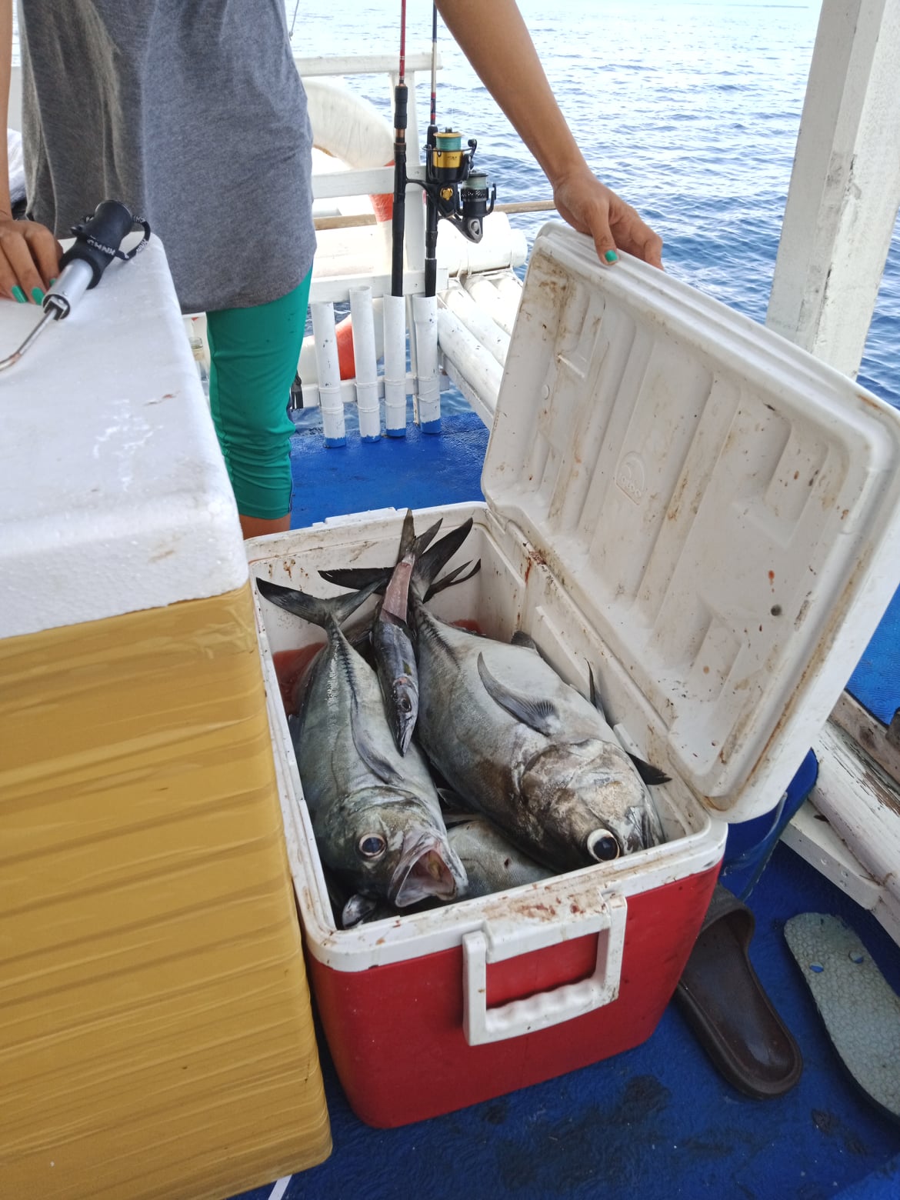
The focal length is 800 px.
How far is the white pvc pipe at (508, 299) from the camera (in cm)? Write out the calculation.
Endpoints: (494, 275), (511, 331)
Physical size ≈ 31.8 cm
Size in pixels = √((511 - 494)² + (331 - 275)²) = 59 px
Depth = focal length · physical size / size in pixels = 800 · 31.8 / 59 = 431.2 cm
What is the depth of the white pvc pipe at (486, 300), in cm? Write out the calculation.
Endpoints: (465, 278), (513, 325)
Physical size ≈ 35.2 cm
Size in pixels = √((513 - 465)² + (325 - 278)²) = 67 px
Depth = focal length · physical size / size in pixels = 800 · 35.2 / 67 = 420.3 cm
